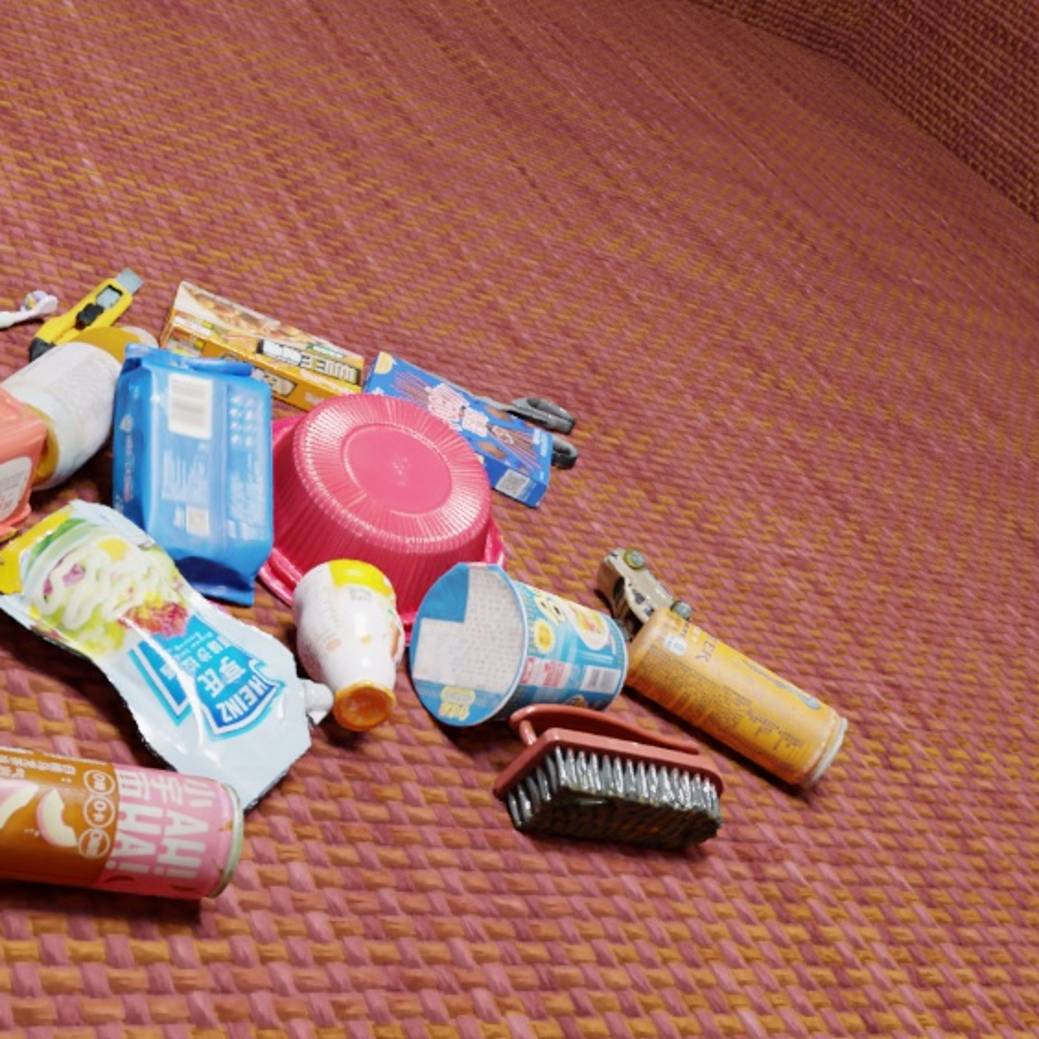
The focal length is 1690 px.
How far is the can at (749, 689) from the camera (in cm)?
112.9
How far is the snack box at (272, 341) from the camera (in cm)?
126.8
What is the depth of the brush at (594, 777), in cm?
99.4
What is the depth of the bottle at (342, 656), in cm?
97.5
